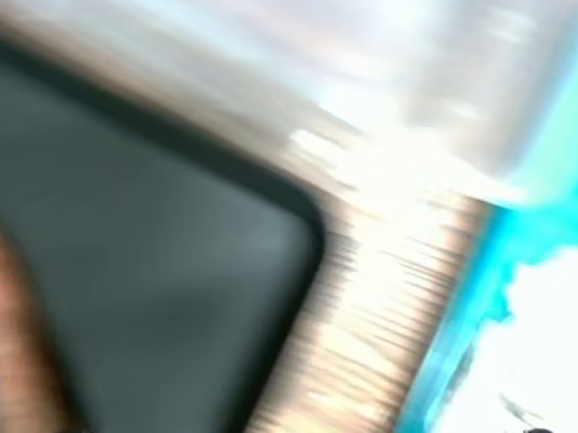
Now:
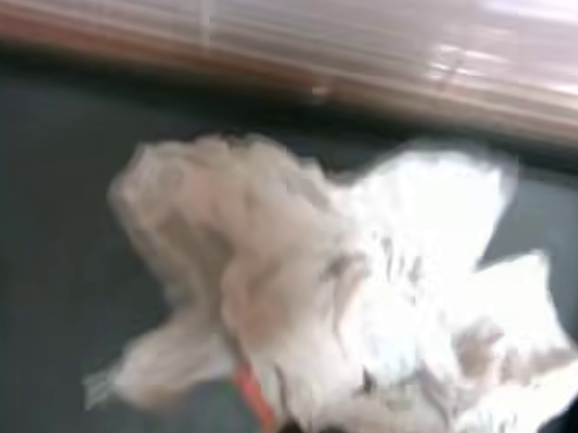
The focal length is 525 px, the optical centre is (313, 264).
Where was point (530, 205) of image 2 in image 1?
[236, 216]
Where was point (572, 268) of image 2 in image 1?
[256, 267]
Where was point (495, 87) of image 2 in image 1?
[228, 132]
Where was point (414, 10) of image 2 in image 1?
[186, 66]
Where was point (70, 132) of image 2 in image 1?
out of view
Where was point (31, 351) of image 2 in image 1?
out of view
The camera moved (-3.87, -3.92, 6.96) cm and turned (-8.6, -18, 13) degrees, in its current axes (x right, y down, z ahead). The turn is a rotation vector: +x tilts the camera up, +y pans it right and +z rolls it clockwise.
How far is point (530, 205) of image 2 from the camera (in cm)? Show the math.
Same point in image 1: (236, 216)
Lens distortion: small
With the camera's turn undone = (236, 216) rotated by (8.6, 18, -13) degrees = (383, 135)
Shift in x = 383 − 530 = -147 px
Pixels from centre = 383 − 313 = 70 px
Depth = (focal length × move right − pixels from centre × move ahead) / shift = (525 × (-3.87) − 70 × 6.96) / (-147) = (-2031.75 − 487.2) / (-147) = -2518.95 / (-147) = 17.1 cm
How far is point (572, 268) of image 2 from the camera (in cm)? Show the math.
Same point in image 1: (256, 267)
Lens distortion: small
With the camera's turn undone = (256, 267) rotated by (8.6, 18, -13) degrees = (415, 181)
Shift in x = 415 − 572 = -157 px
Pixels from centre = 415 − 313 = 102 px
Depth = (focal length × move right − pixels from centre × move ahead) / shift = (525 × (-3.87) − 102 × 6.96) / (-157) = (-2031.75 − 709.92) / (-157) = -2741.67 / (-157) = 17.5 cm
